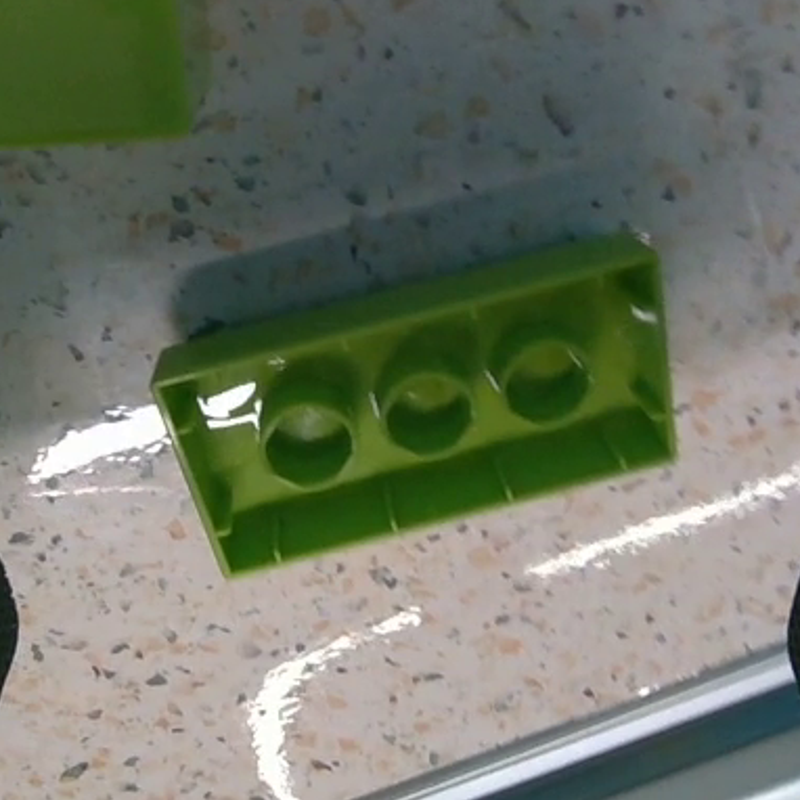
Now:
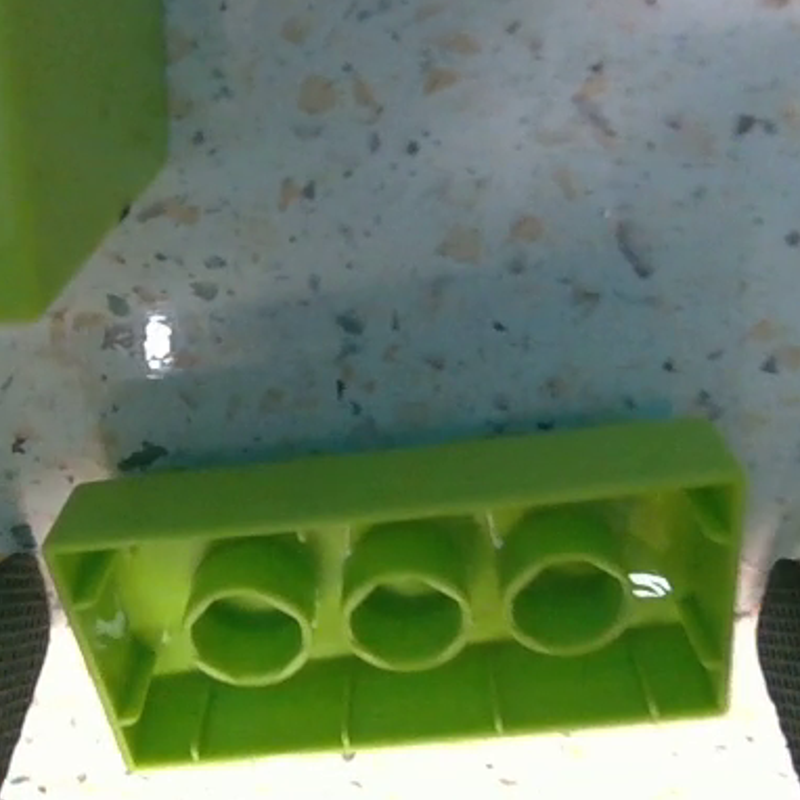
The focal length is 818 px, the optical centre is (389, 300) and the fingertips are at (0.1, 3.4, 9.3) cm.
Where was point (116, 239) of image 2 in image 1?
[177, 150]
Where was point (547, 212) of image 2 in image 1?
[491, 92]
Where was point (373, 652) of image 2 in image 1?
[405, 447]
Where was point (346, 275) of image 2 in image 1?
[350, 159]
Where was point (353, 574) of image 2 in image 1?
[384, 384]
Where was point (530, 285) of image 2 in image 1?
[485, 151]
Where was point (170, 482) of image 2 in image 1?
[235, 332]
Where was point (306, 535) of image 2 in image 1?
[348, 344]
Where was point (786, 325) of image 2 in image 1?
[675, 161]
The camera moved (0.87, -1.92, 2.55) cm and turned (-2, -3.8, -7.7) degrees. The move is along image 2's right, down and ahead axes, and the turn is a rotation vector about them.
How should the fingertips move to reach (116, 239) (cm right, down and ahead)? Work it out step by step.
In image 1: (177, 150)
Lens distortion: small
Corrected for the turn = (177, 150) rotated by (2, 3.8, 7.7) degrees = (256, 99)
Disparity in x = 256 - 116 = 140 px
Pixels from centre = 256 - 389 = -133 px
Depth = (focal length * move right - pixels from centre * move ahead) / disparity = (818 * 0.87 - (-133) * 2.55) / 140 = (711.66 - (-339.15)) / 140 = 1050.81 / 140 = 7.5 cm
Right of the camera = (x - centre x) * depth / focal length = (116 - 389) * 7.5 / 818 = -2.5 cm
Down from the camera = (y - centre y) * depth / focal length = (239 - 300) * 7.5 / 818 = -0.6 cm
From the fingertips = (right, down, depth) - fingertips = (-2.5, -0.6, 7.5) - (0.1, 3.4, 9.3) = (-2.6, -4.0, -1.8) cm
Between the fingers? no
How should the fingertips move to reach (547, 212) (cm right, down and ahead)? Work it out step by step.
In image 1: (491, 92)
Lens distortion: small
Corrected for the turn = (491, 92) rotated by (2, 3.8, 7.7) degrees = (577, 78)
Disparity in y = 78 - 212 = -134 px
Pixels from centre = 78 - 300 = -222 px
Depth = (focal length * move down - pixels from centre * move ahead) / disparity = (818 * (-1.92) - (-222) * 2.55) / (-134) = (-1570.56 - (-566.1)) / (-134) = -1004.46 / (-134) = 7.5 cm
Right of the camera = (x - centre x) * depth / focal length = (547 - 389) * 7.5 / 818 = 1.4 cm
Down from the camera = (y - centre y) * depth / focal length = (212 - 300) * 7.5 / 818 = -0.8 cm
From the fingertips = (right, down, depth) - fingertips = (1.4, -0.8, 7.5) - (0.1, 3.4, 9.3) = (1.3, -4.2, -1.8) cm
Between the fingers? no
